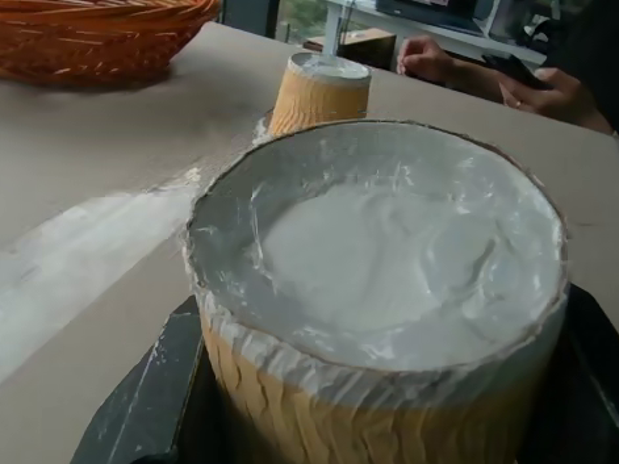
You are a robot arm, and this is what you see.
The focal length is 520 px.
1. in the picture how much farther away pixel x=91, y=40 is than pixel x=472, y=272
My estimate is 0.315 metres.
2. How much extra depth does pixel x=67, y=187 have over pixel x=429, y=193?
by 0.225 metres
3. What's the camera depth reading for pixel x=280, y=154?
Roughly 0.081 metres.
